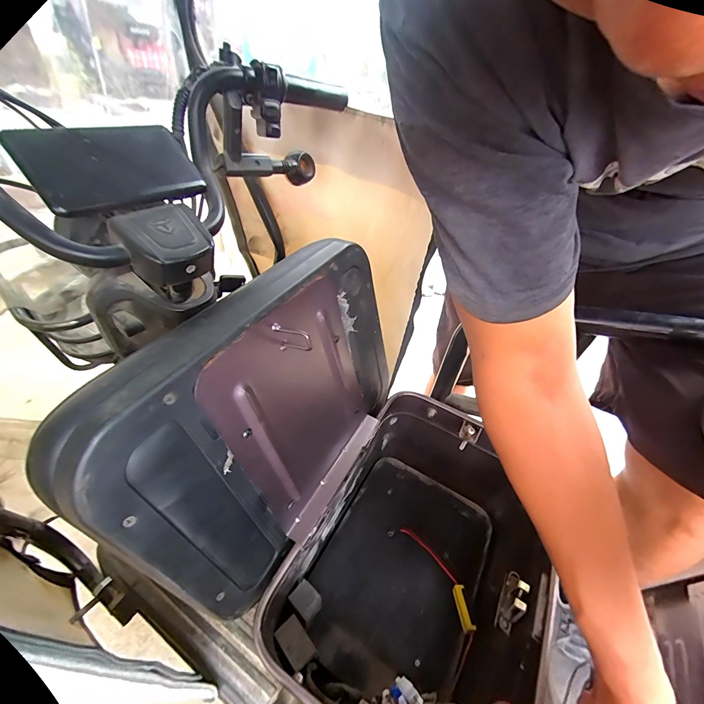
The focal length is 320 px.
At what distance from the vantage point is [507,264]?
221mm

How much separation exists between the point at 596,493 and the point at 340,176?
60.2cm

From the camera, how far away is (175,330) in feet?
0.97

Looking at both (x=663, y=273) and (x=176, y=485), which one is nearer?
(x=176, y=485)

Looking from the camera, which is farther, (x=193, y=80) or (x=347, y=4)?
(x=347, y=4)

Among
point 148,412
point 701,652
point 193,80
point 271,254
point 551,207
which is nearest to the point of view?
point 551,207

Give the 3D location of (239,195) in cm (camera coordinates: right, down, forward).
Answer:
(-23.8, -33.1, 68.2)

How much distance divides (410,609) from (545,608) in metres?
0.26

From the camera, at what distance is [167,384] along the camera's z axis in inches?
9.77

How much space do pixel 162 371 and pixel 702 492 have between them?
49.3cm

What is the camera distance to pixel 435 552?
0.60 meters

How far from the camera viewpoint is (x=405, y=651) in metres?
0.50

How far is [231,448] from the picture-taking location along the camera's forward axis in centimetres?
30.7

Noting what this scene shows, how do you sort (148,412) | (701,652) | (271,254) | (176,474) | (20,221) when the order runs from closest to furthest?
(148,412) → (176,474) → (20,221) → (701,652) → (271,254)

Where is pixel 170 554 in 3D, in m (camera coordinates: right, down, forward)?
(-0.153, 0.171, 0.271)

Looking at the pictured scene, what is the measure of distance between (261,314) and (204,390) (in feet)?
0.29

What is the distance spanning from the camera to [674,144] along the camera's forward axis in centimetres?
16.9

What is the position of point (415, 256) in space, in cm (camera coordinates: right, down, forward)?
(11.0, -16.7, 56.1)

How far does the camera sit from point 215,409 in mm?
287

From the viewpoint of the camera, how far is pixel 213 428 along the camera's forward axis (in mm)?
289

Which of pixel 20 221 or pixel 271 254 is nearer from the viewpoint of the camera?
pixel 20 221

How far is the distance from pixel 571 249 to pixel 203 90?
1.330ft
